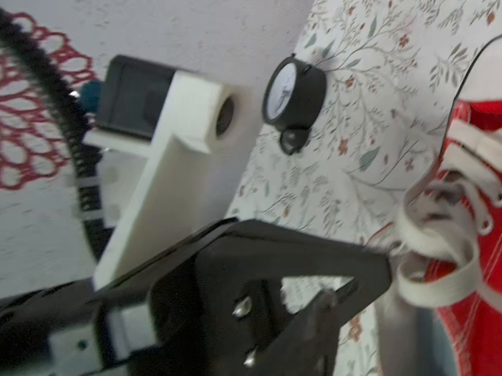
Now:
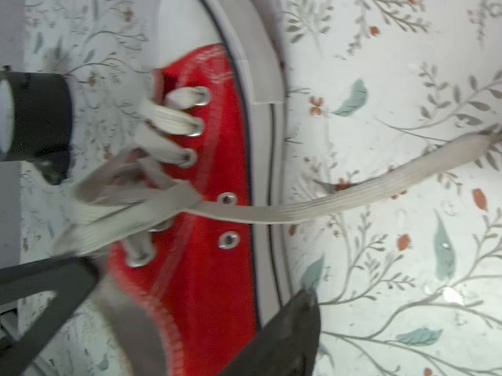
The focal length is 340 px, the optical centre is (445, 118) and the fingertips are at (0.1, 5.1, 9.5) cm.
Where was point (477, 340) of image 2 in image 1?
out of view
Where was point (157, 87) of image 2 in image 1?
[466, 116]
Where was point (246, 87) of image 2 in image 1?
out of view
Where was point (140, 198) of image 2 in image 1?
[458, 220]
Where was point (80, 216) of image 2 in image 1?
[399, 218]
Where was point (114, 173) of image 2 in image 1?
[429, 186]
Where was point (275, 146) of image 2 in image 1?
out of view
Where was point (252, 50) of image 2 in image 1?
out of view
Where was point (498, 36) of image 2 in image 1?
out of view
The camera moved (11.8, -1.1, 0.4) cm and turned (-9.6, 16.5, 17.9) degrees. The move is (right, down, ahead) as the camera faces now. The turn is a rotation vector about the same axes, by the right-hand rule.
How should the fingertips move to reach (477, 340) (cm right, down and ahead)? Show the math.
Match in image 1: out of view, so can't triangulate
Depth by eye ~ 16.1 cm
Right of the camera ~ 1.5 cm
Down from the camera ~ 9.8 cm
From the fingertips = (right, down, depth) - fingertips = (1.5, 9.8, 16.1) - (0.1, 5.1, 9.5) = (1.4, 4.7, 6.6) cm
Is that point where the fingertips would close? no
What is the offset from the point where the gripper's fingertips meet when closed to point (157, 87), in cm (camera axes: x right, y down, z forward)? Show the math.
Match in image 1: (466, 116)
Lens distortion: small
Without the rotation = (466, 116) rotated by (9.6, -16.5, -17.9) degrees = (357, 67)
Disparity in x = 357 - 157 = 200 px
Pixels from centre = 357 - 445 = -88 px
Depth = (focal length * move right - pixels from centre * move ahead) / disparity = (340 * 11.8 - (-88) * 0.4) / 200 = (4012 - (-35.2)) / 200 = 4047.2 / 200 = 20.2 cm
Right of the camera ~ -17.2 cm
Down from the camera ~ -1.7 cm
From the fingertips = (right, down, depth) - fingertips = (-17.2, -1.7, 20.2) - (0.1, 5.1, 9.5) = (-17.3, -6.8, 10.7) cm
Is that point where the fingertips would close? no
